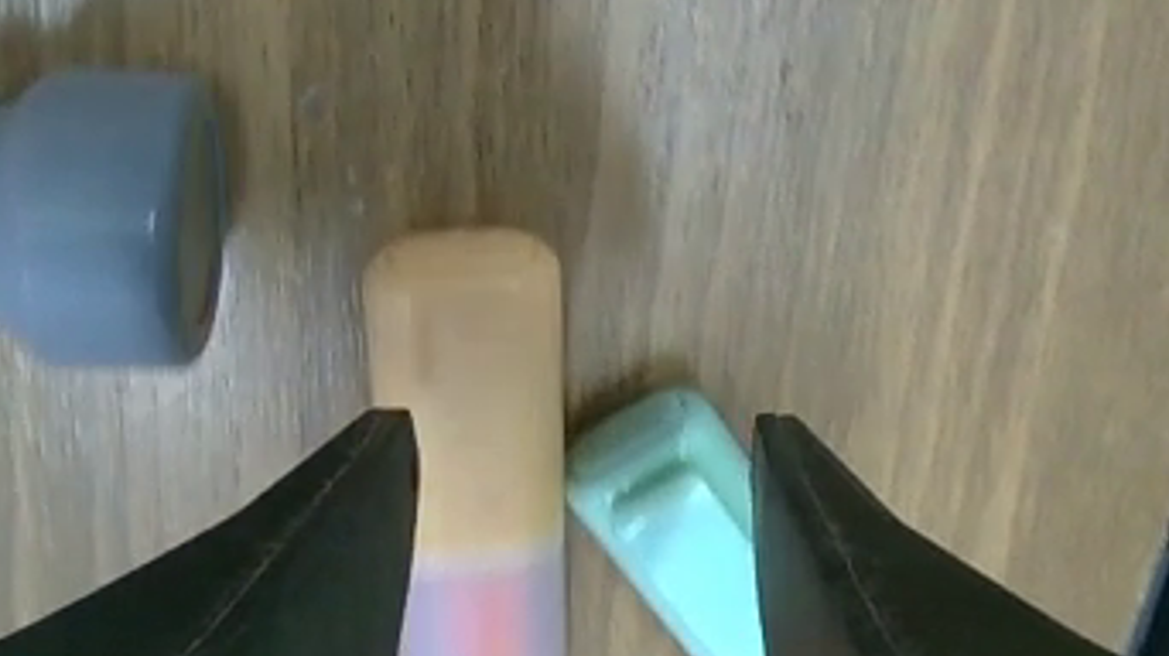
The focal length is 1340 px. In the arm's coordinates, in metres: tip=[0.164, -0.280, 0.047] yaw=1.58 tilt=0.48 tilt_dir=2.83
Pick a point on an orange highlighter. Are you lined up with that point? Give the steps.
Orange highlighter: at (466, 363)
Going straight down, the gripper lands at: (560, 356)
Error right in the picture: about -0.012 m
Error up in the picture: about 0.000 m
Picture right, in the arm's axes = (cos(yaw), sin(yaw)) = (cos(1.58), sin(1.58)) = (-0.009, 1.000)
Picture up, in the arm's axes = (-sin(yaw), cos(yaw)) = (-1.000, -0.009)
Move = error right * picture right + error up * picture up = -0.012 * (-0.009, 1.000) + 0.000 * (-1.000, -0.009) = (0.000, -0.012) m
Target = tip + move = (0.164, -0.280) + (0.000, -0.012) = (0.164, -0.292) m
Distance to move = sqrt(0.000^2 + (-0.012)^2) = 0.012 m
Lined up (within 0.02 m)? 0.012 < 0.02, so yes
